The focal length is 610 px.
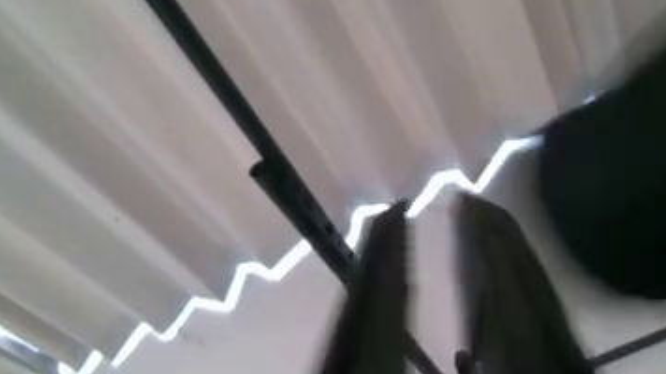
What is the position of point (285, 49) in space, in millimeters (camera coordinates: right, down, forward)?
(-91, -276, 1268)

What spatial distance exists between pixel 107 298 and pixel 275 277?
44.2cm

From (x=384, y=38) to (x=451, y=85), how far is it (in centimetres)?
19.9

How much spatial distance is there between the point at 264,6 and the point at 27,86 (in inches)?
19.30

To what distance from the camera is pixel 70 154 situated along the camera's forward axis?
1.350 metres

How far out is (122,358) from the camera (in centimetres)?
166.7

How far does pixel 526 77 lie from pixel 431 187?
35.5 centimetres

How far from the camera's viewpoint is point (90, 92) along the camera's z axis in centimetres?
127.2

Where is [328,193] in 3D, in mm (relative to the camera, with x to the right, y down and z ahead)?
(-6, 19, 1511)

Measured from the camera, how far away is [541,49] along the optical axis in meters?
1.335

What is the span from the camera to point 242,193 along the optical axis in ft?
4.842

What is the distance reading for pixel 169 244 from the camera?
1.538 metres

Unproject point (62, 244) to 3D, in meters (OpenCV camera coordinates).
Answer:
(-0.637, 0.139, 1.490)

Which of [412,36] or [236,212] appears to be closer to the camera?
[412,36]

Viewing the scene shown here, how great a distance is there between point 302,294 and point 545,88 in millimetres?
769

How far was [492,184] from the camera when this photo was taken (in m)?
1.465

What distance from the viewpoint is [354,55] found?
1.295m

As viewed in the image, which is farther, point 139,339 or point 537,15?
point 139,339

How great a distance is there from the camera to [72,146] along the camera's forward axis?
4.393 feet

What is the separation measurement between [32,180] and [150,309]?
473mm
